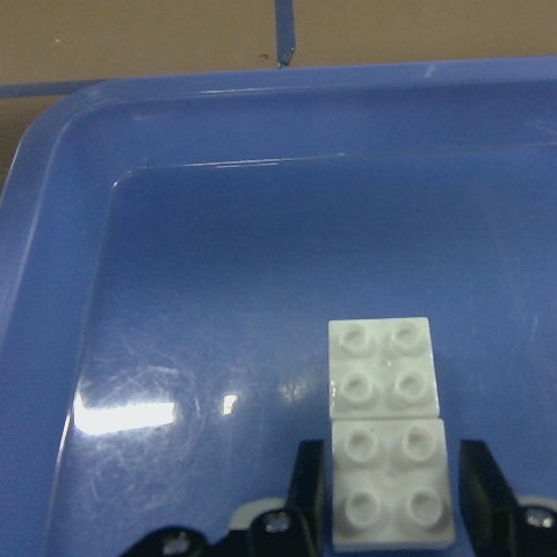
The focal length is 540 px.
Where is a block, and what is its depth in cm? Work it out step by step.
Pixel: (382, 371)
Edges: (330, 370), (433, 367)
Span in pixels = √((433 - 330)² + (370 - 367)²) = 103 px
Actual span ≈ 3.1 cm
Distance from the camera = focal length · actual span / span in pixels = 540 · 3.1 / 103 = 16.3 cm
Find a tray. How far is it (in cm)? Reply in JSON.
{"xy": [189, 223], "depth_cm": 21.7}
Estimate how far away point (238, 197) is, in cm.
22.5
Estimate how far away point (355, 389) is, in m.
0.158
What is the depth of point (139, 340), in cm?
18.9
